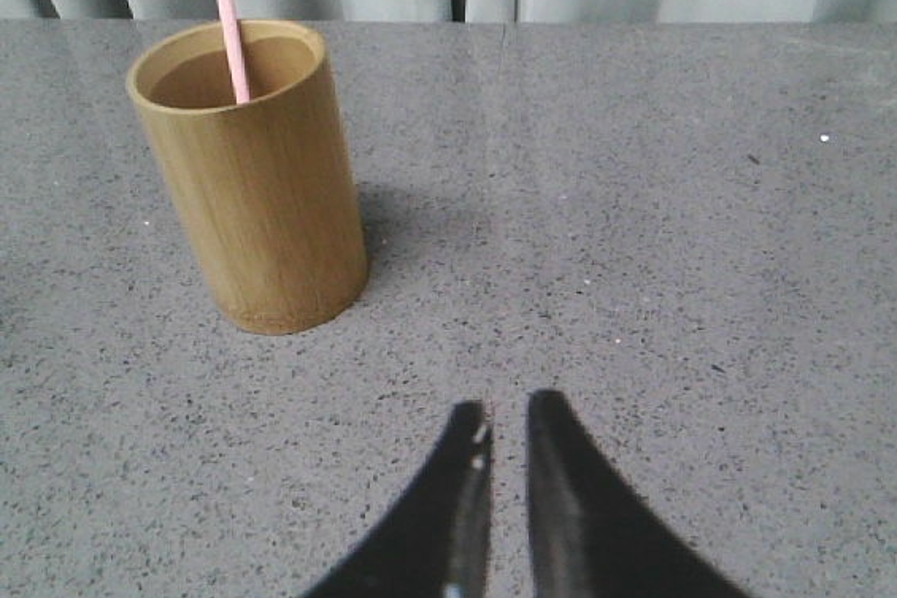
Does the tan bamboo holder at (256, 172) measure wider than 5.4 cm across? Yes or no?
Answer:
Yes.
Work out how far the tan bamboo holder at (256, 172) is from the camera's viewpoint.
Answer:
31.7 cm.
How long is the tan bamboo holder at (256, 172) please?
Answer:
14.8 cm.
